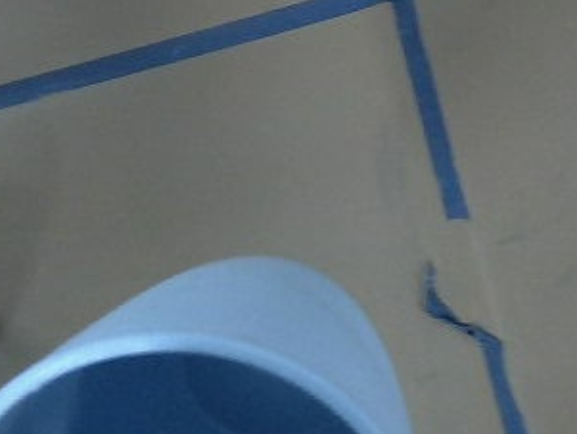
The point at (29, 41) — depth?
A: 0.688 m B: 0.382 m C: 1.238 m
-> B
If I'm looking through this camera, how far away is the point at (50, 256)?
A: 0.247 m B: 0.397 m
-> B
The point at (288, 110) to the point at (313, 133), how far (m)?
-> 0.015 m.
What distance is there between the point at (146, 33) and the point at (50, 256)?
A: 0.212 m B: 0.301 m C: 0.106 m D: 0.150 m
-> C
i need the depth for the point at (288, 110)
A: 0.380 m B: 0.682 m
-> A
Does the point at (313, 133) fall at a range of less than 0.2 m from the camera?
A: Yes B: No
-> B
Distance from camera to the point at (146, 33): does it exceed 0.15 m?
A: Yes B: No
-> A
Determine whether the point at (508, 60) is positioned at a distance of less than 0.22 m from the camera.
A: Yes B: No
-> B
